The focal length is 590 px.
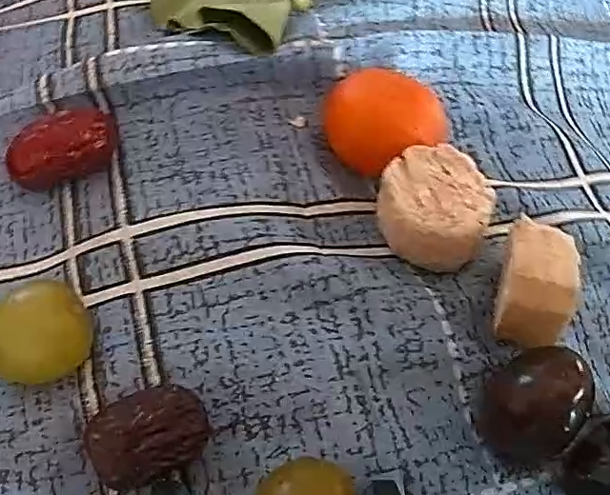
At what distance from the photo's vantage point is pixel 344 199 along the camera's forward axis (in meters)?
0.163

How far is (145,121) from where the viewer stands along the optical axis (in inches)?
6.73

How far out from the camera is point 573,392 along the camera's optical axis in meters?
0.117

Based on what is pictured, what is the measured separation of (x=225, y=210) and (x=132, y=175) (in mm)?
30

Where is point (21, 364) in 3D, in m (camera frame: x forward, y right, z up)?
(0.118, -0.063, -0.024)

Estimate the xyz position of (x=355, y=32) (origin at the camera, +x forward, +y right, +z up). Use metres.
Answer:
(0.182, 0.017, 0.070)

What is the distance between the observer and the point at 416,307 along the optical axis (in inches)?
5.58

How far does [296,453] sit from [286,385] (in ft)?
0.053

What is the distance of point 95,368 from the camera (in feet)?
0.424

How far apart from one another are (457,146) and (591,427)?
9.4 centimetres

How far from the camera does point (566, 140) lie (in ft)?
0.588

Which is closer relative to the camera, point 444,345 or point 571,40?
point 444,345

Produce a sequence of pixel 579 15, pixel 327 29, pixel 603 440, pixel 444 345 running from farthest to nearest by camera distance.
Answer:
1. pixel 579 15
2. pixel 327 29
3. pixel 444 345
4. pixel 603 440

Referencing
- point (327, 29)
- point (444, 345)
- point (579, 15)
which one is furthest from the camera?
point (579, 15)

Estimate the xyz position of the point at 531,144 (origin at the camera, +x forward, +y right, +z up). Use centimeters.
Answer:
(17.8, 7.2, 3.5)

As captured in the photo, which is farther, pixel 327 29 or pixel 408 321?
pixel 327 29

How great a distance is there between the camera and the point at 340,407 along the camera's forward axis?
12.9cm

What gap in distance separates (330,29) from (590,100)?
3.95 inches

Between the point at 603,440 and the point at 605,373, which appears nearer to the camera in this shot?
the point at 603,440

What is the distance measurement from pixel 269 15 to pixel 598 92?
0.412 feet

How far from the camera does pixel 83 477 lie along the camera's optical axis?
0.377ft

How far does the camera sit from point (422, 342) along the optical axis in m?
0.138

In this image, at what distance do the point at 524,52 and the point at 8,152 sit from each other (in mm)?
169
